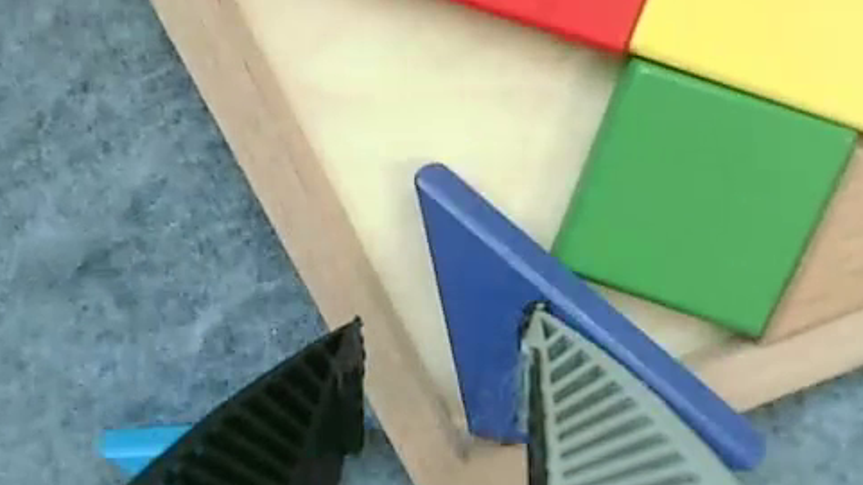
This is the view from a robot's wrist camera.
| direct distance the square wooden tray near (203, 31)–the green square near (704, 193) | 0.081 meters |
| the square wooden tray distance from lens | 0.127 meters |
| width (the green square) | 0.035 meters |
